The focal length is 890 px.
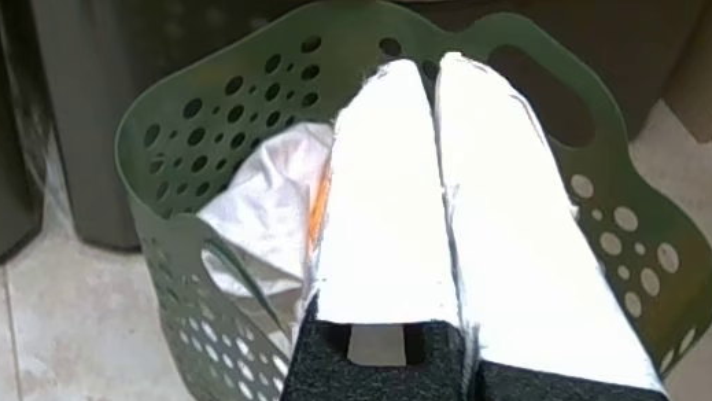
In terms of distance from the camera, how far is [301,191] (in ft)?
2.241

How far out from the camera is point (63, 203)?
2.935 feet

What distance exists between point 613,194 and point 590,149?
39mm

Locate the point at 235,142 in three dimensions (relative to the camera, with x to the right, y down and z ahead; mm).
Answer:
(-96, -47, 703)

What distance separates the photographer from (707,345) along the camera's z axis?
913mm

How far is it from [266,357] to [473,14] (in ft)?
1.170

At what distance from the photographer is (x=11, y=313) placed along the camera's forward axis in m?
0.823

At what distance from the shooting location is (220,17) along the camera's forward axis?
67.9 cm

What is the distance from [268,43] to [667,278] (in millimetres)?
342

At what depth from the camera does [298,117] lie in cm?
74.5

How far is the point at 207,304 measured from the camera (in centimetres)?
57.7

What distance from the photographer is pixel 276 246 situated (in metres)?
0.666

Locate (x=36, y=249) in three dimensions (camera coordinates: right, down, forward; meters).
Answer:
(-0.312, 0.046, 0.869)

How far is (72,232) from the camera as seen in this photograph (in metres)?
0.884

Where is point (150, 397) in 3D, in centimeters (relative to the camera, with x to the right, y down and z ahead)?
(-18.0, 17.1, 79.1)
